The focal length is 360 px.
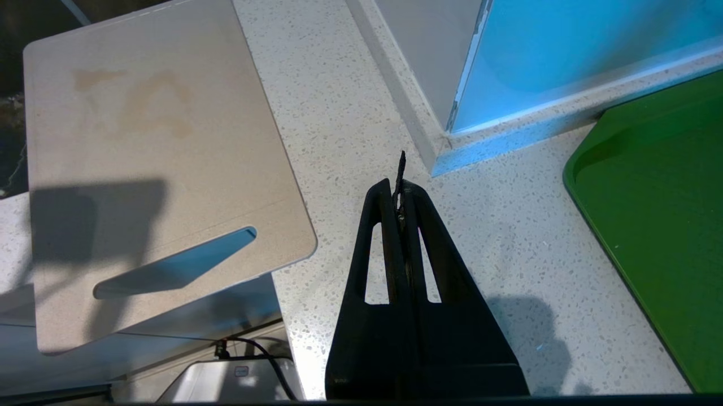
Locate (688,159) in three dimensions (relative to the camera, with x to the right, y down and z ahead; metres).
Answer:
(0.322, -0.047, 0.356)

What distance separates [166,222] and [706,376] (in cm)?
46.8

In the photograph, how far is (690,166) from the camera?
0.35 metres

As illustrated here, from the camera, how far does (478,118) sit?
320 mm

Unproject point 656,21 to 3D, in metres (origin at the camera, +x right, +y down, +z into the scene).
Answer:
(0.231, -0.146, 0.284)

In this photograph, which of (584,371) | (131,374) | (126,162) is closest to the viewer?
(584,371)

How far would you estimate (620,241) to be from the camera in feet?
1.07

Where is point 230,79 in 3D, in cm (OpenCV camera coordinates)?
(-14.9, -14.3, 40.8)

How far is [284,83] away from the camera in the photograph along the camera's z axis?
412 mm

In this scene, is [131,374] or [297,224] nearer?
[297,224]

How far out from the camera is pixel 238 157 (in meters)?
0.37

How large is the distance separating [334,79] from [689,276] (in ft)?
1.27

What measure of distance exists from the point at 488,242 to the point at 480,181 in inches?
2.40

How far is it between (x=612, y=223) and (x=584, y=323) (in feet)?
0.33

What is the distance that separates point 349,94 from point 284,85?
7.6cm

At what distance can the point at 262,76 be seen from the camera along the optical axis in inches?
16.49

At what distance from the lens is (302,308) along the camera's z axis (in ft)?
1.02

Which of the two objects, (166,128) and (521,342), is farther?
(166,128)

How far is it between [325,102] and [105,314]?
288 mm

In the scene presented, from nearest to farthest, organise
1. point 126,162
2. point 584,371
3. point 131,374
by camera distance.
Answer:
point 584,371 → point 126,162 → point 131,374

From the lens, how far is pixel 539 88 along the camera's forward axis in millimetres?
311

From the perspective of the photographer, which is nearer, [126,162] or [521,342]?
[521,342]

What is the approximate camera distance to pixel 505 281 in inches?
12.44
